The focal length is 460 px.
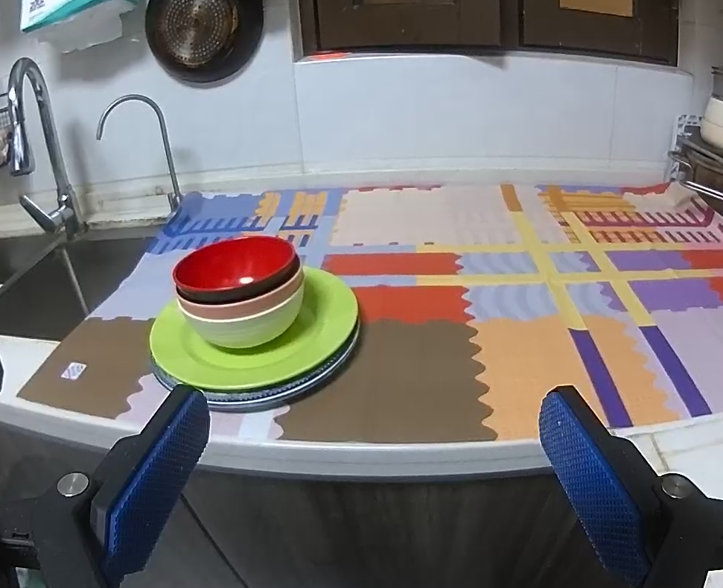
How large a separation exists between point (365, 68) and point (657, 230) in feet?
1.792

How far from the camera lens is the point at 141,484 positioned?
0.075 metres

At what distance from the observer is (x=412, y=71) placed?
0.696 metres

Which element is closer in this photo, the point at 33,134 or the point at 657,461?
the point at 657,461

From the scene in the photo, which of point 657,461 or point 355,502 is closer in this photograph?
point 657,461

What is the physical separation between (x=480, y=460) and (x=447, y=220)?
0.428 metres

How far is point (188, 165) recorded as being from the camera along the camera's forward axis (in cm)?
81.4

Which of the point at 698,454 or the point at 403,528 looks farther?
the point at 403,528

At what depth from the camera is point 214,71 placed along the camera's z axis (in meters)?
0.697

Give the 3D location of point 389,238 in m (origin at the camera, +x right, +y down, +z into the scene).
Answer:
(0.040, -0.077, 0.643)

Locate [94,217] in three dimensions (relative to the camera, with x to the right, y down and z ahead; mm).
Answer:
(-565, -152, 845)

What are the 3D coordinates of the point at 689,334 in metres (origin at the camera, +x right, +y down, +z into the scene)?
(0.349, 0.051, 0.400)

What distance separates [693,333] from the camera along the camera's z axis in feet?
1.315

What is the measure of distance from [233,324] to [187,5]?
574 mm

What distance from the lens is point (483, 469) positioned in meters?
0.338

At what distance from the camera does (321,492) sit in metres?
0.382

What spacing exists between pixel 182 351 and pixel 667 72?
0.897 m

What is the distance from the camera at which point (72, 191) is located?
2.532 ft

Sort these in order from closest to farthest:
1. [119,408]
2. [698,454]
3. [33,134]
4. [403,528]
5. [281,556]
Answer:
[698,454] < [119,408] < [403,528] < [281,556] < [33,134]

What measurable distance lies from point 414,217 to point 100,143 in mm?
651

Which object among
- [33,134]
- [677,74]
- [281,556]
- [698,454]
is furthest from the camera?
[33,134]

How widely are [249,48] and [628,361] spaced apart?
0.716 m

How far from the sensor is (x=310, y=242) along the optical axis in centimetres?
65.0
